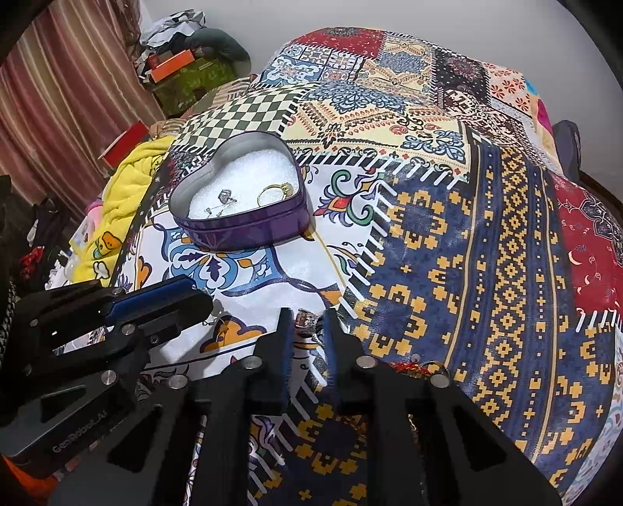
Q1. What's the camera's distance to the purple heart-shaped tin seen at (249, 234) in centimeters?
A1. approx. 14.9 cm

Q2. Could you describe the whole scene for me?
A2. A black robot gripper reaches over a surface covered with a colourful patchwork-patterned cloth, where an open purple heart-shaped container holds small pieces of jewellery on white padding. A yellow cloth and assorted clutter lie to the left, with a striped curtain and a plain grey wall behind.

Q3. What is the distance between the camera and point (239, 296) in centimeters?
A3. approx. 14.1 cm

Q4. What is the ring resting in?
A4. The ring is in the purple heart-shaped container, on its white padding.

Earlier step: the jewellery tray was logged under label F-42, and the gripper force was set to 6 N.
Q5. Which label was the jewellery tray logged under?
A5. F-42

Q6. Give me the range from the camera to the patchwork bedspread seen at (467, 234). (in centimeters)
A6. approx. 13.2 cm

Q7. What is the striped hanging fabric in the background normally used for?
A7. It looks like a curtain, which is normally used to cover a window or block light.

